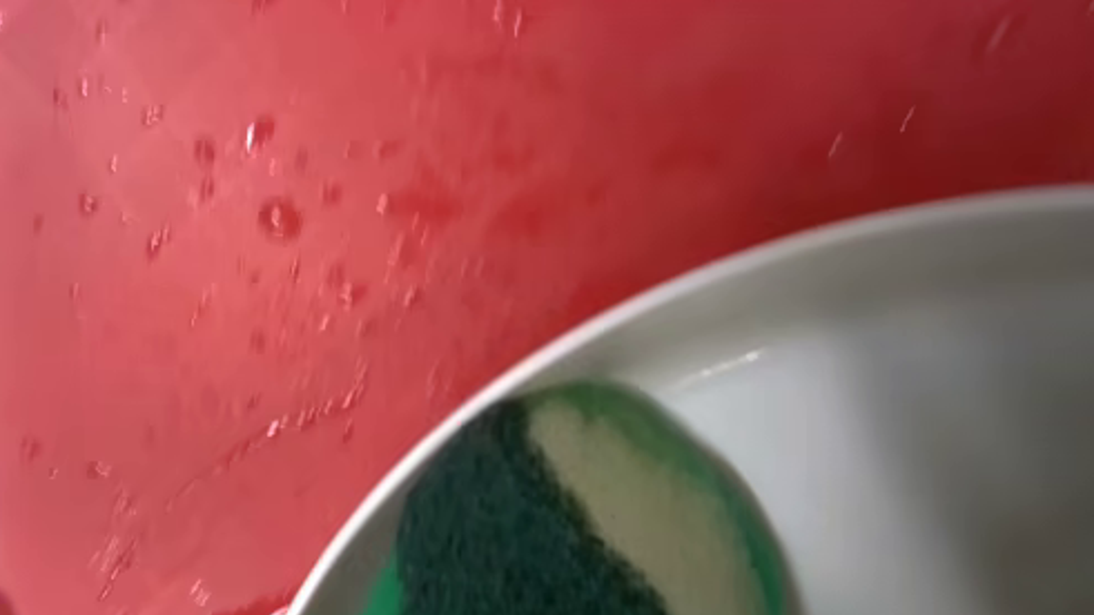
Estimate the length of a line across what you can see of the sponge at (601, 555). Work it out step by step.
Real size ~ 5.0 cm
Edges: (407, 504), (782, 603)
Size in pixels = sqrt((782 - 407)**2 + (603 - 504)**2) = 388 px
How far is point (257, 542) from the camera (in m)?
0.11
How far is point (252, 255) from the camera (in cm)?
10.1
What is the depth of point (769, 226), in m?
0.09
